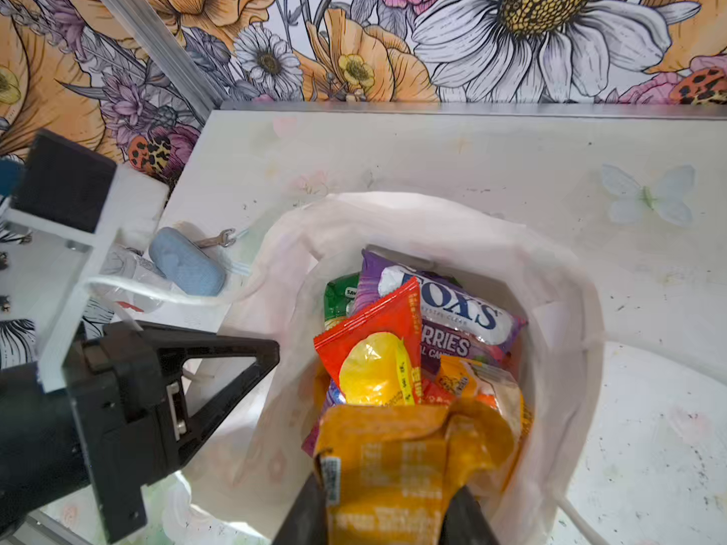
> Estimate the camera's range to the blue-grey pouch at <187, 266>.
54.8 cm
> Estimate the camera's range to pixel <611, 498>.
30.8 cm
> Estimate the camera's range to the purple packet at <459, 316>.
22.4 cm
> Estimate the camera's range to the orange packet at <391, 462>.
7.5 cm
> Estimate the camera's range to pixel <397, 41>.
52.3 cm
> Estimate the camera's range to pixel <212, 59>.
68.1 cm
